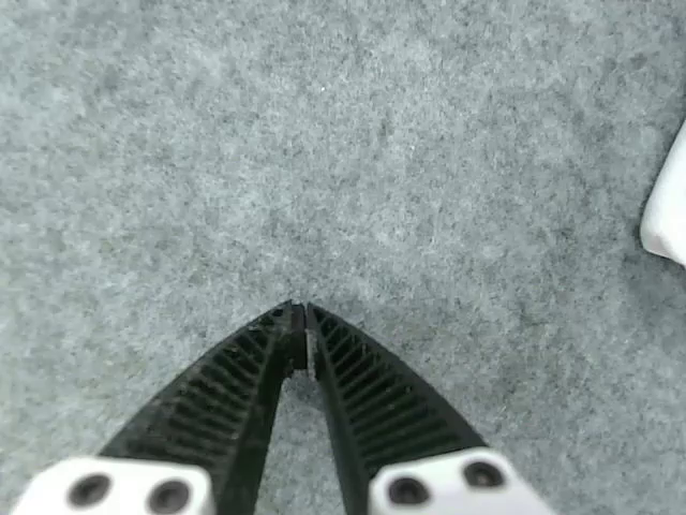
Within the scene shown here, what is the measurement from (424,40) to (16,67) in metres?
0.11

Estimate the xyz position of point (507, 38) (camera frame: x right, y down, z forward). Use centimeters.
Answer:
(5.2, -6.5, 15.0)

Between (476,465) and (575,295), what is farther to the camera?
(575,295)

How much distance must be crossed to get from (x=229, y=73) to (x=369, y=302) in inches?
2.96

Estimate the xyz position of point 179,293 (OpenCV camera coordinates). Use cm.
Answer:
(-4.3, 1.1, 13.3)

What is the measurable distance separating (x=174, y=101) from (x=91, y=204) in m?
0.04

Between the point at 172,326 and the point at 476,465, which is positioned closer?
the point at 476,465

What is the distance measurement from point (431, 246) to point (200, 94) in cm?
7.8

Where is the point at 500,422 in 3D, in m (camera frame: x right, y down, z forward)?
(0.049, 0.052, 0.148)

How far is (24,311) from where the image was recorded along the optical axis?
0.415ft

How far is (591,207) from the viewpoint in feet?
0.50

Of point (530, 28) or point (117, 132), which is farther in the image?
point (530, 28)

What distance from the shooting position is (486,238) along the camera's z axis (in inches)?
5.81

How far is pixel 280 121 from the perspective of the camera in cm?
13.8

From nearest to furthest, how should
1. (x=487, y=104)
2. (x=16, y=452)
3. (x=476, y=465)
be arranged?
(x=476, y=465) → (x=16, y=452) → (x=487, y=104)

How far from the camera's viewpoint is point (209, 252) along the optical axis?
13.4 centimetres

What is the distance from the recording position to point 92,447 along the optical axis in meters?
0.13

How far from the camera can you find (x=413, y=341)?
5.64 inches

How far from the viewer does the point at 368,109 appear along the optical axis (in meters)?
0.14

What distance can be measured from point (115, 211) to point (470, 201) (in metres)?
0.10

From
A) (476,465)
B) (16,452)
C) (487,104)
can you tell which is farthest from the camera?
(487,104)

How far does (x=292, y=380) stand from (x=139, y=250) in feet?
0.18

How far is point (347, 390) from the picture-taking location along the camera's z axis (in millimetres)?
97
